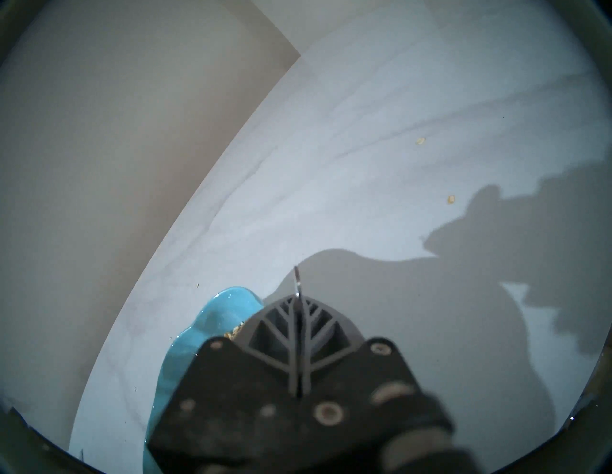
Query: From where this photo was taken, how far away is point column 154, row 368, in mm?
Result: 322 millimetres.
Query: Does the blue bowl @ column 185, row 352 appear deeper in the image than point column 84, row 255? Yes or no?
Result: No.
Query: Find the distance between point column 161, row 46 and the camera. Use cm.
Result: 65.8 centimetres.
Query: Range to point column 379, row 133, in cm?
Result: 24.6 centimetres.
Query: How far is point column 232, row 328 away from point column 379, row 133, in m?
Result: 0.249 metres.
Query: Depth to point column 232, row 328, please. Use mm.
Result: 205 millimetres.
